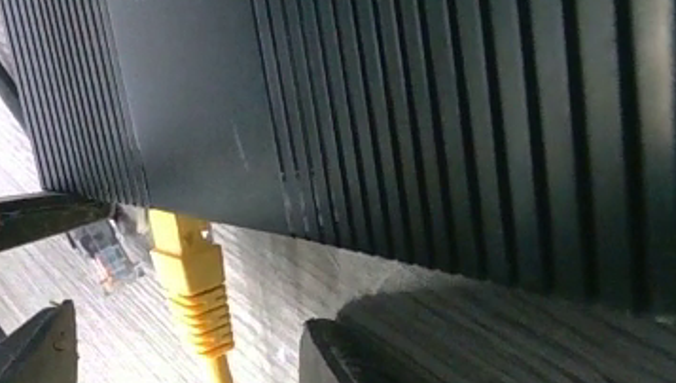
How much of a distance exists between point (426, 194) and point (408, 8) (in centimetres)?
1.8

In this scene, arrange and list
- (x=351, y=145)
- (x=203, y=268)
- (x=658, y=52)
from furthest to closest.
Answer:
(x=203, y=268), (x=351, y=145), (x=658, y=52)

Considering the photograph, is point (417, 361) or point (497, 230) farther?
point (417, 361)

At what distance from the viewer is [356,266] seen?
13.8 centimetres

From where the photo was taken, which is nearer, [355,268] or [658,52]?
[658,52]

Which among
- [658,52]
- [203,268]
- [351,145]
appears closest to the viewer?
[658,52]

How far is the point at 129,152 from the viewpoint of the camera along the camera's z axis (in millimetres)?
129

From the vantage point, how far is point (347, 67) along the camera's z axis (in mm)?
84

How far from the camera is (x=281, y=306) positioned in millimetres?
160

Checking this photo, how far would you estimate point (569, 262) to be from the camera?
7.0cm

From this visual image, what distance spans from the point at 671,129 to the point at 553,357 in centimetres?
5.6

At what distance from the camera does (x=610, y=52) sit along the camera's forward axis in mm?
63

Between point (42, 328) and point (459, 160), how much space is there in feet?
0.258

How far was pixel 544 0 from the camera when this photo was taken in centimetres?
6.5

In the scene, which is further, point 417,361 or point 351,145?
point 417,361

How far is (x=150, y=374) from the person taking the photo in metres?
0.228

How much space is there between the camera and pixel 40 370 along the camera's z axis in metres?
0.111

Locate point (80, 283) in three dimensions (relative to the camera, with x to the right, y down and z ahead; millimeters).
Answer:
(-84, 30, 256)

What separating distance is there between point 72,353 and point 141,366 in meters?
0.097

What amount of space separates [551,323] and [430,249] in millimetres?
34

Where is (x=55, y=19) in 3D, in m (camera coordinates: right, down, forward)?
(-0.049, -0.030, 0.138)

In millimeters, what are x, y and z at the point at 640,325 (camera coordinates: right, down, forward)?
(34, 15, 99)
